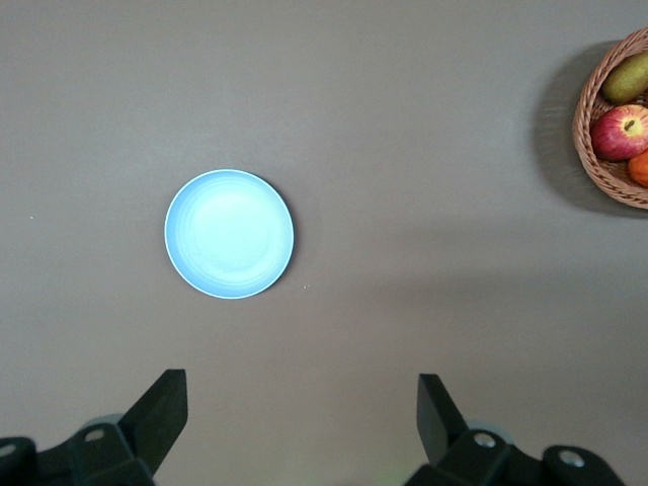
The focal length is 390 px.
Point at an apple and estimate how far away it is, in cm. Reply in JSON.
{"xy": [620, 134], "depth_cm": 51.7}
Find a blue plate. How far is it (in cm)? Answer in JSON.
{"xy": [228, 227], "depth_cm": 61.4}
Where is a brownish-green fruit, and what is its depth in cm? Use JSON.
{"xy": [626, 81], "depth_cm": 51.5}
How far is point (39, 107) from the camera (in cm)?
60.1
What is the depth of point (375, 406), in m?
0.658
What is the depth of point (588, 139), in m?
0.527
